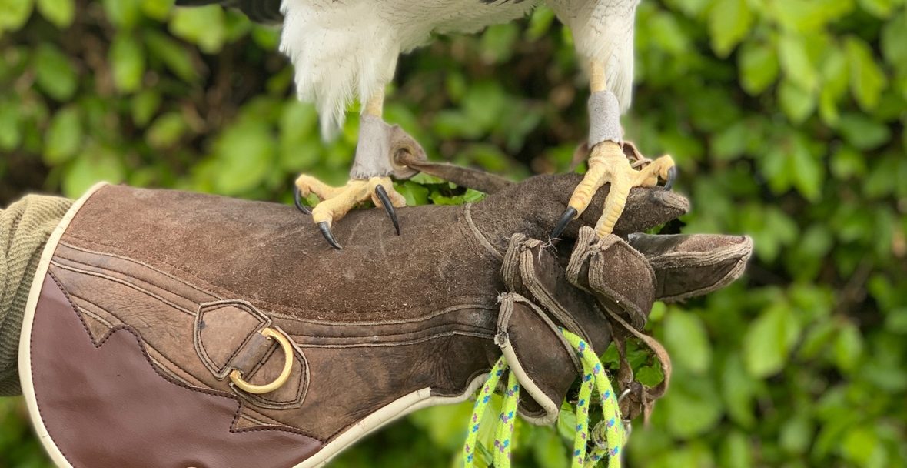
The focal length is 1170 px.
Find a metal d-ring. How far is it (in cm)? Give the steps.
Location: (283, 373)
Edge pixels: (247, 392), (288, 340)
Span in pixels = sqrt((288 - 247)^2 + (392 - 340)^2) = 66 px
True span ≈ 2.9 cm
Distance = focal length * true span / span in pixels = 1170 * 2.9 / 66 = 51.4 cm
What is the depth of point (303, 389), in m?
0.521
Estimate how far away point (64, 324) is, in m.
0.519
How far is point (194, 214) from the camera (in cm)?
55.6
